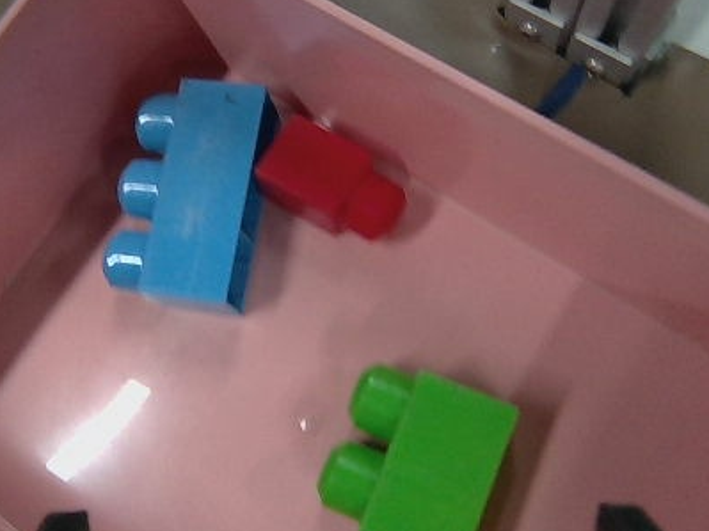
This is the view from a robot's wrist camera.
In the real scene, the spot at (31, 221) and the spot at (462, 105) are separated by twenty centimetres, point to point.
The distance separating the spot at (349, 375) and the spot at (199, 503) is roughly eight centimetres.
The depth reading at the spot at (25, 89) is thirty centimetres.
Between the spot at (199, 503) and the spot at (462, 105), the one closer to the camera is the spot at (462, 105).
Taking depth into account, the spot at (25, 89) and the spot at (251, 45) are nine centimetres apart.
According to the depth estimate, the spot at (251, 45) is thirty-three centimetres from the camera.
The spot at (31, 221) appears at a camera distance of thirty-five centimetres.
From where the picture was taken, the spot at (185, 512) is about thirty-four centimetres away.
